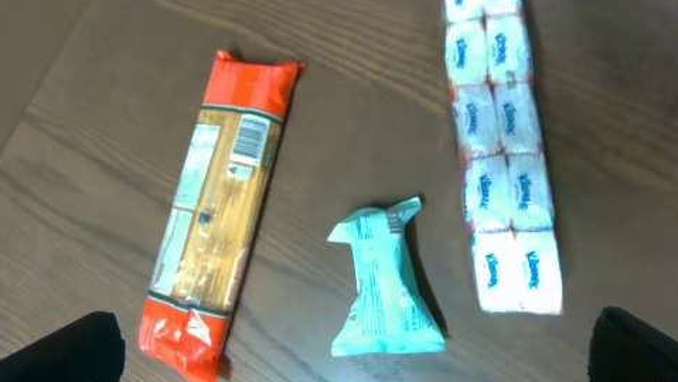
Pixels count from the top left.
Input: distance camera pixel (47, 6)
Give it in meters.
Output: Roughly 0.500 m from the viewpoint.
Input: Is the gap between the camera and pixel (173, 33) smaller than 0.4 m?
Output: no
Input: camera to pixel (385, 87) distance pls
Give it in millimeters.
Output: It's roughly 426 mm from the lens.
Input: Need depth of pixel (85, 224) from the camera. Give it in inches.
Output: 18.8 in.
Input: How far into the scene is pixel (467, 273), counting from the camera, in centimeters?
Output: I'd estimate 37.9 cm.
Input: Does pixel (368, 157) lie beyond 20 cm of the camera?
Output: yes
